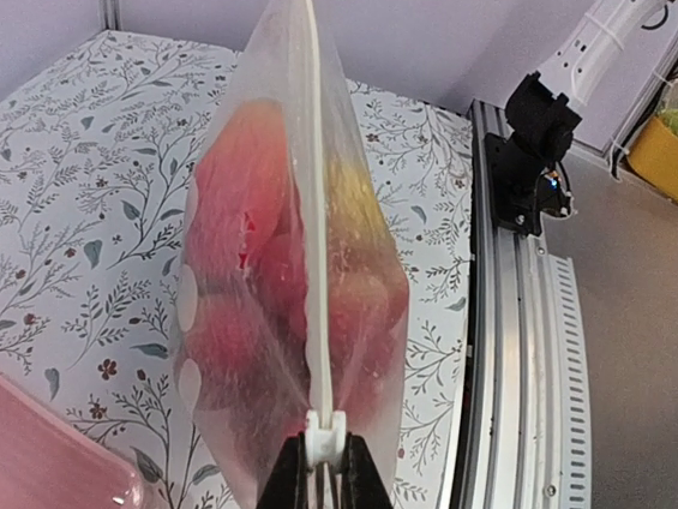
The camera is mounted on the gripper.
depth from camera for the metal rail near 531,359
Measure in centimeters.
36.1
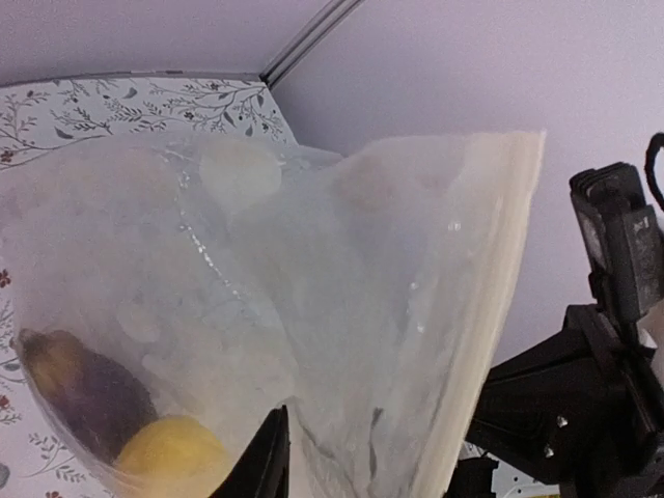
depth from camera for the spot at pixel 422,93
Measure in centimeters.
51.5
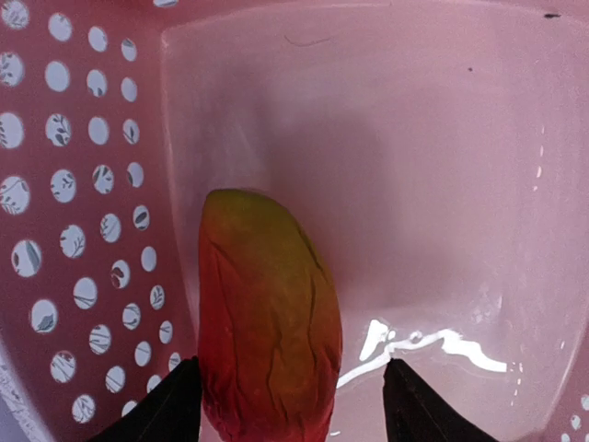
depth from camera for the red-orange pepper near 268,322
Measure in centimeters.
8.2
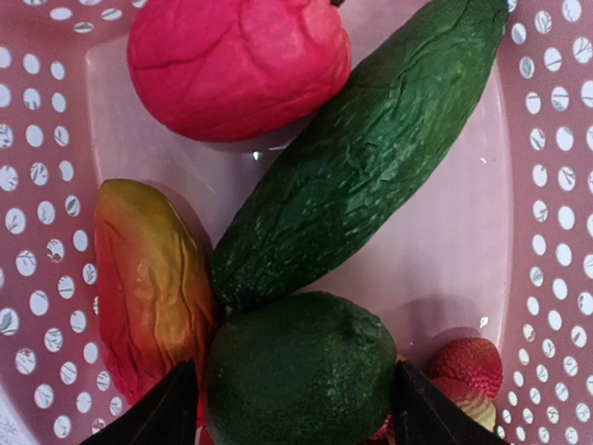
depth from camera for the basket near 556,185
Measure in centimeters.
9.2
